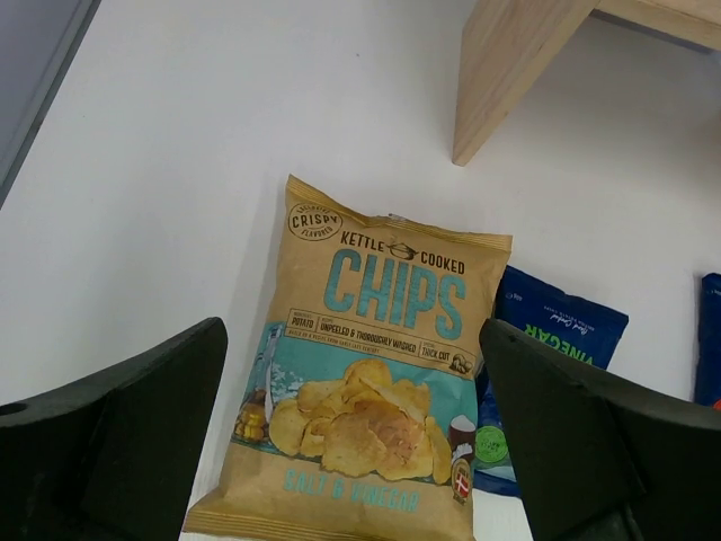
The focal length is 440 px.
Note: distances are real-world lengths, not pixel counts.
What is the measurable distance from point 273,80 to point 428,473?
0.397 metres

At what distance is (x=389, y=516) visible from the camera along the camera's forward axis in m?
0.292

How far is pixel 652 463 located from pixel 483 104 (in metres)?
0.420

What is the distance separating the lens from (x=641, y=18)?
28.9 cm

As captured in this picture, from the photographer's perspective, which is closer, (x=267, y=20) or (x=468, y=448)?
(x=468, y=448)

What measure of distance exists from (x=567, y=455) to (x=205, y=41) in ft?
1.644

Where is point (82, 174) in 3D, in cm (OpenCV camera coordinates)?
(-24.5, -8.8, 38.1)

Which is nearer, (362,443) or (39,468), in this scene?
(39,468)

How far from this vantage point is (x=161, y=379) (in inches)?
3.94

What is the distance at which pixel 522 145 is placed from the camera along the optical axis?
19.64 inches

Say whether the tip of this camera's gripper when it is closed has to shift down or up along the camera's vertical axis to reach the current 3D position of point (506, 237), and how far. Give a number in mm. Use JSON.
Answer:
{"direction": "up", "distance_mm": 54}

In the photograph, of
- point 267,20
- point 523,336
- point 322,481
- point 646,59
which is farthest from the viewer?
point 646,59

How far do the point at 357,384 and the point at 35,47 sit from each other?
43.1cm

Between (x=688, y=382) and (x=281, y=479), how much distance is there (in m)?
0.423

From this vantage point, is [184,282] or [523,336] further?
[184,282]

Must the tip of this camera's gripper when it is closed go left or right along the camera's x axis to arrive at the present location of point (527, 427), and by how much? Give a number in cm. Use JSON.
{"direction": "right", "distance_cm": 4.4}

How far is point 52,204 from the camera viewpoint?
36.8 cm

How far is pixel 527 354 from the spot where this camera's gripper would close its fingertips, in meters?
0.058

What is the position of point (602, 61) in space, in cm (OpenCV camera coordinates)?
(31.7, -28.2, 57.4)

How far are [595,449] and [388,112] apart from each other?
0.445 m

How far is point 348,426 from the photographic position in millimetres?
295

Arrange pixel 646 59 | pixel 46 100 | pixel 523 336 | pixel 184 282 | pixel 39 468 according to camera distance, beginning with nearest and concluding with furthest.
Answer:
pixel 39 468
pixel 523 336
pixel 184 282
pixel 46 100
pixel 646 59

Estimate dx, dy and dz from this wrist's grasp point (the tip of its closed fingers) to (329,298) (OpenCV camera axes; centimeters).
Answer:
(-2.3, -0.2, 18.0)

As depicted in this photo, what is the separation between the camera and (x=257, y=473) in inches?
11.16

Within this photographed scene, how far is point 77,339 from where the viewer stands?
340 millimetres

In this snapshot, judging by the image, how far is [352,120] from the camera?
460 mm

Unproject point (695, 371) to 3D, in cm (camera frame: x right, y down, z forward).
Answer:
(34.8, 10.1, 45.4)
